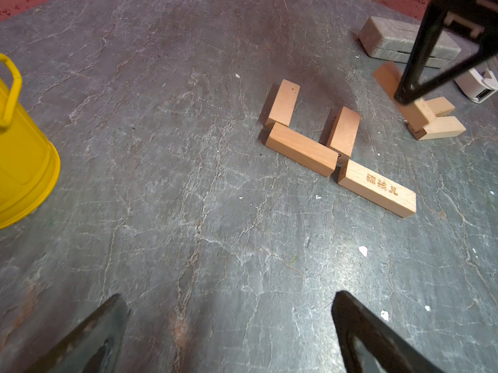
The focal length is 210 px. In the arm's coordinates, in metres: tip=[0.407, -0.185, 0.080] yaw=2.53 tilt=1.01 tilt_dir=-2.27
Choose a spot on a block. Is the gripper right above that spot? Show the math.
Block: at (290, 143)
Going straight down, the gripper lands at: (217, 308)
Offset right in the image ≈ 0.073 m
Offset up in the image ≈ 0.145 m
Image right, in the arm's axes = (cos(yaw), sin(yaw)) = (cos(2.53), sin(2.53)) = (-0.819, 0.574)
Image up, in the arm's axes = (-sin(yaw), cos(yaw)) = (-0.574, -0.819)
Move = offset right × image right + offset up × image up = 0.073 × (-0.819, 0.574) + 0.145 × (-0.574, -0.819) = (-0.143, -0.077) m
Goal = tip + move = (0.407, -0.185) + (-0.143, -0.077) = (0.264, -0.262) m
Distance to move = √((-0.143)² + (-0.077)²) = 0.162 m
Lined up (within 0.02 m)? 0.162 ≥ 0.02, so no
